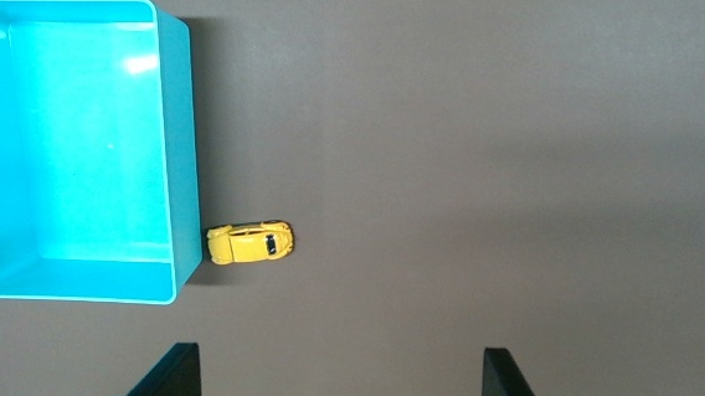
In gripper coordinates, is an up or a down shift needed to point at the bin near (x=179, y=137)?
up
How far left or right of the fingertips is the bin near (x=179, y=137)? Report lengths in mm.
left 207mm
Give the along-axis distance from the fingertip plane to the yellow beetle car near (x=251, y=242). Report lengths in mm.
about 419mm
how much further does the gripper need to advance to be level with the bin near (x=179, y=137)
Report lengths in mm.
about 384mm
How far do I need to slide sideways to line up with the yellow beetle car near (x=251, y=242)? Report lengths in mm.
left 138mm
